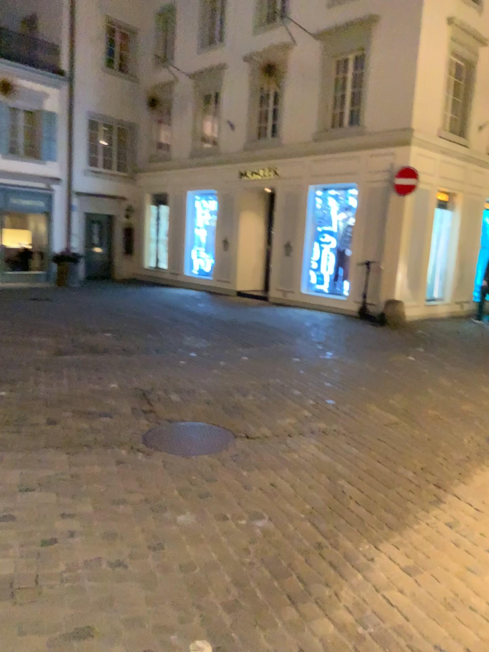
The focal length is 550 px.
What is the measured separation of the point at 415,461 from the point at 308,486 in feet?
3.15

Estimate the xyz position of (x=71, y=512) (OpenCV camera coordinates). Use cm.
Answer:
(-94, 106, 299)

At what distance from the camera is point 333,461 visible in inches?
155

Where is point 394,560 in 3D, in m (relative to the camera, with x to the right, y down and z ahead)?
(0.74, 1.18, 2.67)

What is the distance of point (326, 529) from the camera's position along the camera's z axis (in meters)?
2.94

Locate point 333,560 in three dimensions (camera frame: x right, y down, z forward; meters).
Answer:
(0.44, 1.17, 2.65)

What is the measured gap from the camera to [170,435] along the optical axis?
4336 millimetres

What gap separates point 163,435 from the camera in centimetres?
432

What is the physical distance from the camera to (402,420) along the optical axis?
487 centimetres

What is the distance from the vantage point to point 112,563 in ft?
8.30

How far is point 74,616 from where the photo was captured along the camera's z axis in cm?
217

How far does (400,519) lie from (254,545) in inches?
35.4

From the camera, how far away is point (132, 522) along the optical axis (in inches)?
115

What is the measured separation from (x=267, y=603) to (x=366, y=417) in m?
2.84

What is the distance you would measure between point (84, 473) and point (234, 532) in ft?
3.86

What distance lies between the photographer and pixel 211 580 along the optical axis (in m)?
2.43
